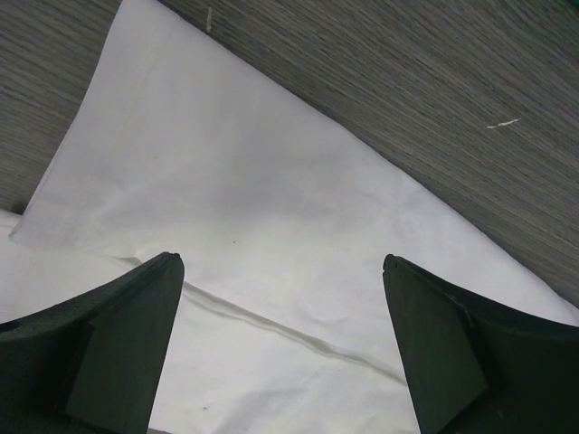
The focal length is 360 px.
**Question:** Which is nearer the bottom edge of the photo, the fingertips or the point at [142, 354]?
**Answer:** The point at [142, 354]

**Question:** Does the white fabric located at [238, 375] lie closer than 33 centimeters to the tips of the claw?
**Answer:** Yes

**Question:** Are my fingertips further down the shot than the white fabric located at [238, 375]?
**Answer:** No

